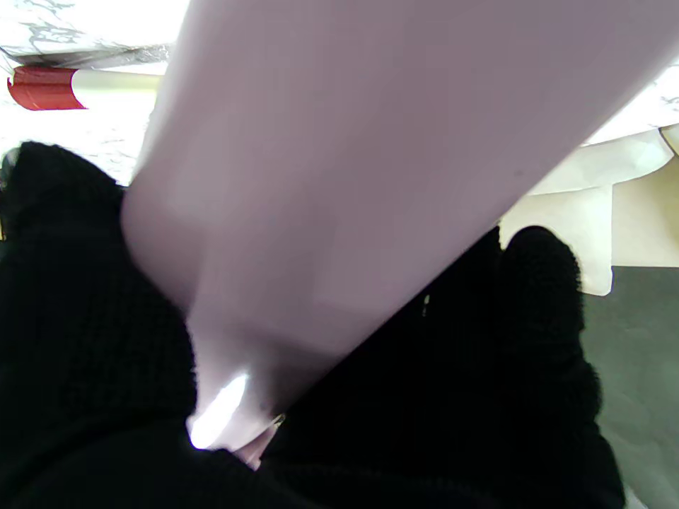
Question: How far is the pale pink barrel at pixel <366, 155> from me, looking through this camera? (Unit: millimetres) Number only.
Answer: 58

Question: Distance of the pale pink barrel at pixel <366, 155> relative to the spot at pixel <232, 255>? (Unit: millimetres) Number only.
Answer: 29

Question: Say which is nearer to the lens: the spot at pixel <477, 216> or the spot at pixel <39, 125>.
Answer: spot at pixel <477, 216>

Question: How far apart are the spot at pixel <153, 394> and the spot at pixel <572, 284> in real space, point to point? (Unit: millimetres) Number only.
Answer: 85

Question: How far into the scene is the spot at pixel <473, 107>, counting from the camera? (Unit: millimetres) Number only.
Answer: 53

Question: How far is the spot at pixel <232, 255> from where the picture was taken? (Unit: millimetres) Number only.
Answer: 69

